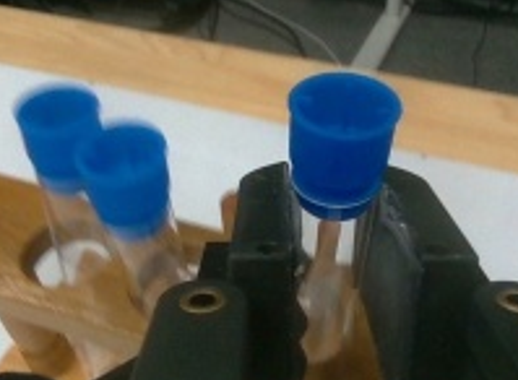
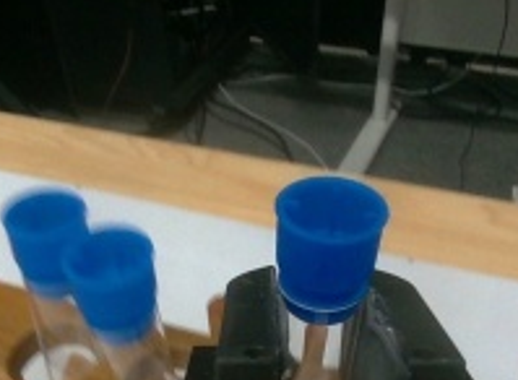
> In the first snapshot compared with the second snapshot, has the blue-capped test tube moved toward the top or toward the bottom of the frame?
Toward the top
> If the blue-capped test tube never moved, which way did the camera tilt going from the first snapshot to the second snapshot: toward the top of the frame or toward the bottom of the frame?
Toward the top of the frame
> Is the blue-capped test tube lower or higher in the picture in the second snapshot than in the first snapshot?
Lower
